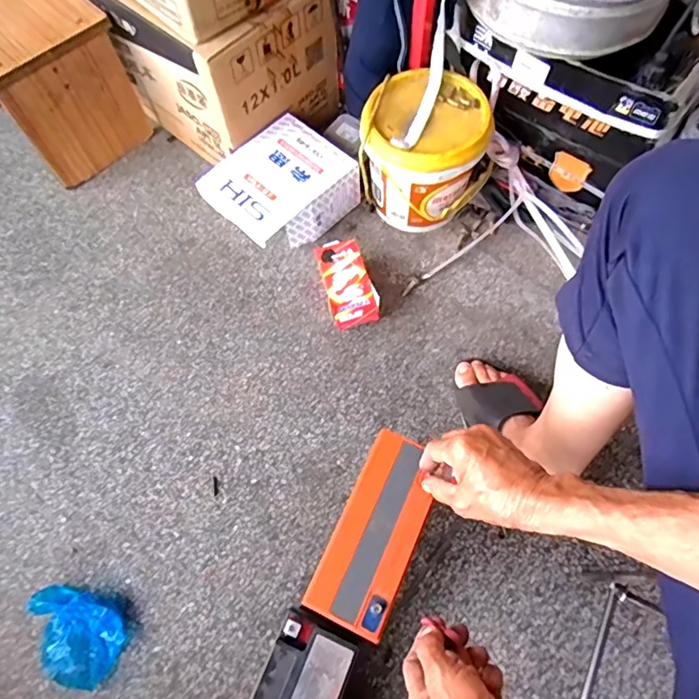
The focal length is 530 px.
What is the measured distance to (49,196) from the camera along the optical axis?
0.88m

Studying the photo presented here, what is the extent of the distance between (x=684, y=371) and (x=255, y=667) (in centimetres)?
53.7

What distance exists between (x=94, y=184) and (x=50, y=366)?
0.33 m

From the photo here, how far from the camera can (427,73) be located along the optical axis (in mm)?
741

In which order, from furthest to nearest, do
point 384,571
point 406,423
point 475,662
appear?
point 406,423 > point 384,571 > point 475,662

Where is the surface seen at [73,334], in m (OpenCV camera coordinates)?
(-0.407, -0.022, 0.778)

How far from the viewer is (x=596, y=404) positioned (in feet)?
1.49

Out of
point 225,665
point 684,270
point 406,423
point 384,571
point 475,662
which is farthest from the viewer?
point 406,423

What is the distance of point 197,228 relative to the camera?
850 mm

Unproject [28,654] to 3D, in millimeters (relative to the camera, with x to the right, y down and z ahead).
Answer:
(-371, 352, 609)

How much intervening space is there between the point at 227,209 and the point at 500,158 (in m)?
0.41

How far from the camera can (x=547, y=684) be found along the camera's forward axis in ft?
1.91

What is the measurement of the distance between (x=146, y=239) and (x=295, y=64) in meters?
0.35

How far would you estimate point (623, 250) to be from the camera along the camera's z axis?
349 mm

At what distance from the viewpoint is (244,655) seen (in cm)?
60.2

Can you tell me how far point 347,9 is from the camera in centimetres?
79.7

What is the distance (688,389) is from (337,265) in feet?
1.57

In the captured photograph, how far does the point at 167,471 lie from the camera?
27.23 inches

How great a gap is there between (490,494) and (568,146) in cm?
55.3

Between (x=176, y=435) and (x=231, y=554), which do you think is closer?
(x=231, y=554)

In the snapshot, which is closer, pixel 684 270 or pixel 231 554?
pixel 684 270

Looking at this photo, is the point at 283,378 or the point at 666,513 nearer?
the point at 666,513

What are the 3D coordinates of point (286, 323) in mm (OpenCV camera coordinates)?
(-93, -39, 779)
